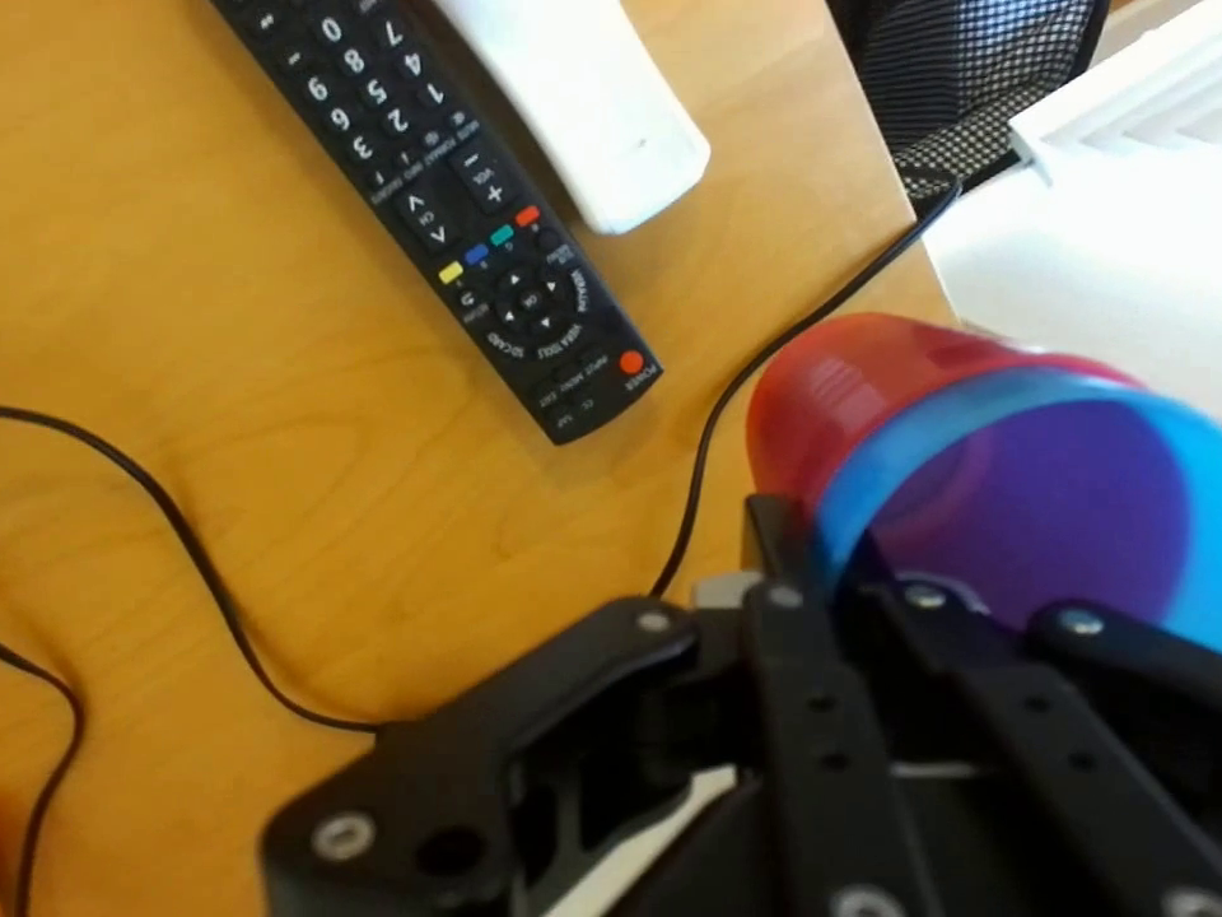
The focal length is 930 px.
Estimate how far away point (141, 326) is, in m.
0.334
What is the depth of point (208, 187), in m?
0.321
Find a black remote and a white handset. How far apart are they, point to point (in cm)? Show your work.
Black remote: at (430, 167), depth ~ 30.4 cm
White handset: at (560, 49), depth ~ 29.7 cm
Offset across the image ~ 5.5 cm
Depth offset = 30.4 - 29.7 = 0.7 cm
Straight-line distance = sqrt(offset across the image**2 + depth offset**2) = sqrt(5.5**2 + 0.7**2) = 5.5 cm
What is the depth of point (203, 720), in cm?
39.0
